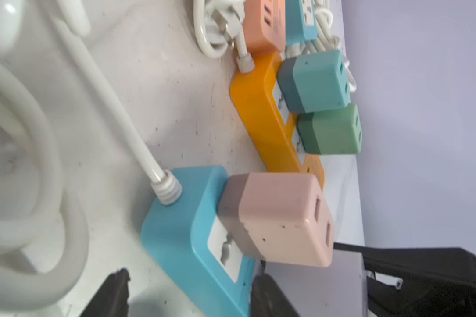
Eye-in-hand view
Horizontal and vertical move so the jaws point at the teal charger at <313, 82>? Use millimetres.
92 mm to the right; 11 mm up
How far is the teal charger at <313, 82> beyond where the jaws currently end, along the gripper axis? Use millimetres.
156 mm
